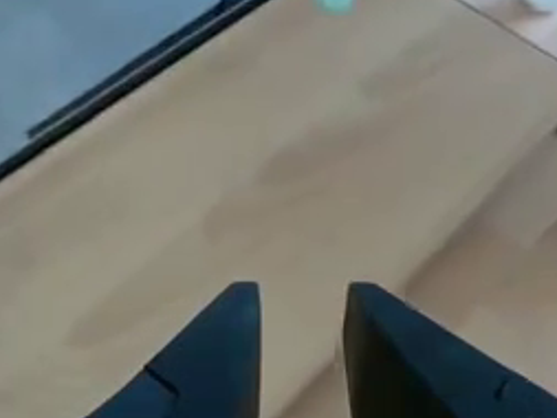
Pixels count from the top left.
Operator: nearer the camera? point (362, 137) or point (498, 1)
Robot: point (362, 137)
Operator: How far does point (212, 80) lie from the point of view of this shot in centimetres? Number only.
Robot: 44.1
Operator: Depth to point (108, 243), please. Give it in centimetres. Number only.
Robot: 37.4
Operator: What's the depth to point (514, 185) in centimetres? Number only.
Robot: 47.8
